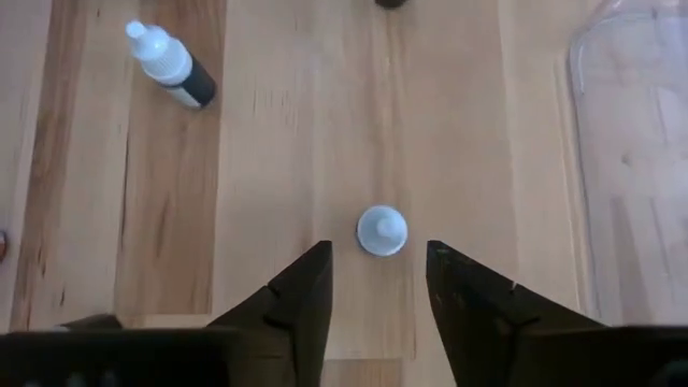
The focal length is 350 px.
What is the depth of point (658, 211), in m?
0.154
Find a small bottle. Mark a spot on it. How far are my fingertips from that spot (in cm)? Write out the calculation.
Where the fingertips would meet: at (382, 253), depth ≈ 10.9 cm
Small bottle: at (170, 65), depth ≈ 13.1 cm
Forward = object depth - fingertip depth = 13.1 - 10.9 = 2.2 cm
Right of the fingertips ≈ -7.8 cm
Down from the fingertips ≈ -6.8 cm
Distance = sqrt(forward^2 + right^2 + down^2) = sqrt(2.2^2 + (-7.8)^2 + (-6.8)^2) = 10.6 cm
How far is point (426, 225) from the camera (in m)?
0.155
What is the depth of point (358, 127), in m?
0.163
